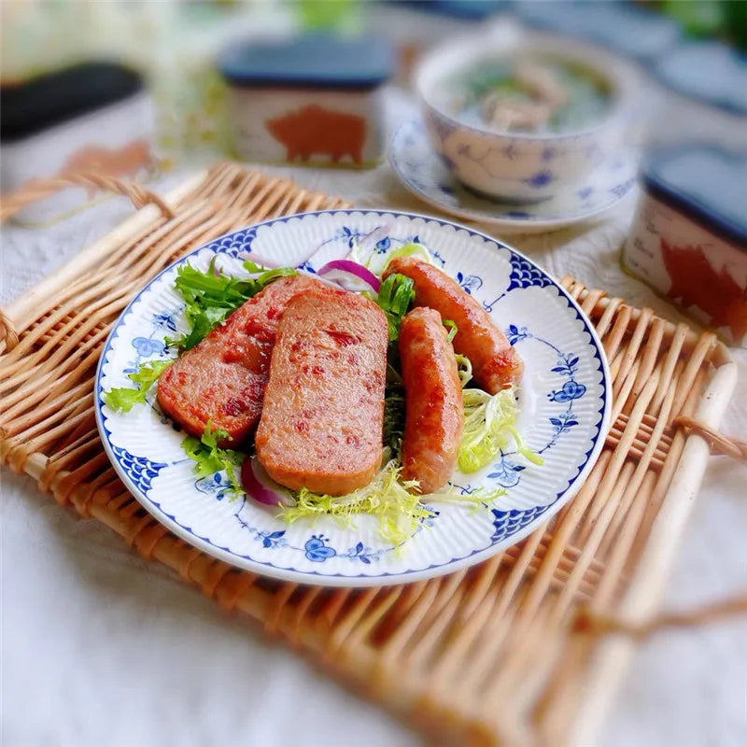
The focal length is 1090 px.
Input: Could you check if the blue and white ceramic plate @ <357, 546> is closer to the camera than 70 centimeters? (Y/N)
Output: Y
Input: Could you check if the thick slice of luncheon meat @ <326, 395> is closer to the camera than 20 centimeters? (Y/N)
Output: N
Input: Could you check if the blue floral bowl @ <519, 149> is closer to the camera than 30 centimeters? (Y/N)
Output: N
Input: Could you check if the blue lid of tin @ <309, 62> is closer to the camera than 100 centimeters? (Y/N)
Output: Y
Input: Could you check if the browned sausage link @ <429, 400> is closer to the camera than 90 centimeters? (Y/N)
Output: Y
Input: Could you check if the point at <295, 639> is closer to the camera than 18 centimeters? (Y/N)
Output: N
